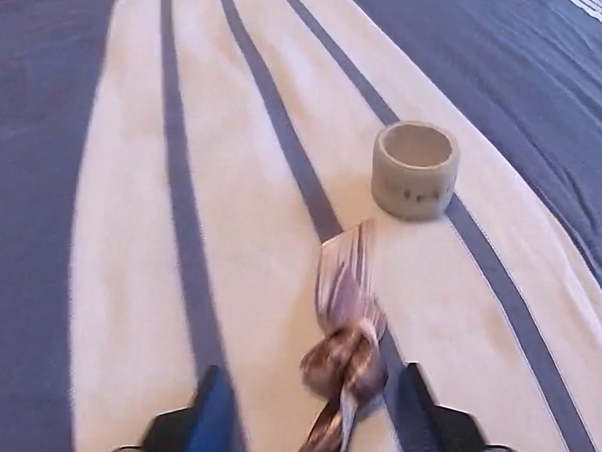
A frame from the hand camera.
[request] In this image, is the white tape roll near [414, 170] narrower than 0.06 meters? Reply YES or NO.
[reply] YES
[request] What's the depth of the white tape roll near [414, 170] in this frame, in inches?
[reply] The camera is 6.1 inches from the white tape roll near [414, 170].
